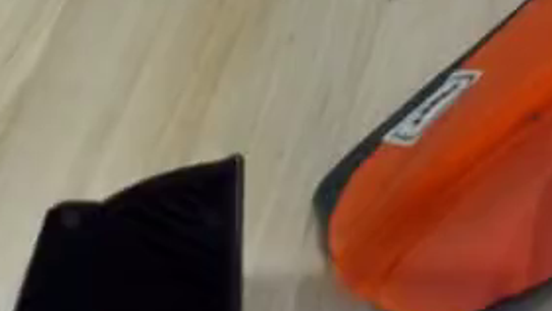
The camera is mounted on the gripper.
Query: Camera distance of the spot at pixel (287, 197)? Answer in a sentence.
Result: The spot at pixel (287, 197) has a depth from the camera of 290 millimetres.
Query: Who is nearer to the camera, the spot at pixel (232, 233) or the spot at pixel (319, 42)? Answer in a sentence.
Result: Between the spot at pixel (232, 233) and the spot at pixel (319, 42), the one more in the foreground is the spot at pixel (232, 233).
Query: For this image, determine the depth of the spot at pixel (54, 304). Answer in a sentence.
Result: The distance from the camera to the spot at pixel (54, 304) is 119 millimetres.
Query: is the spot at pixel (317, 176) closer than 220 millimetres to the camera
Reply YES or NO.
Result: NO
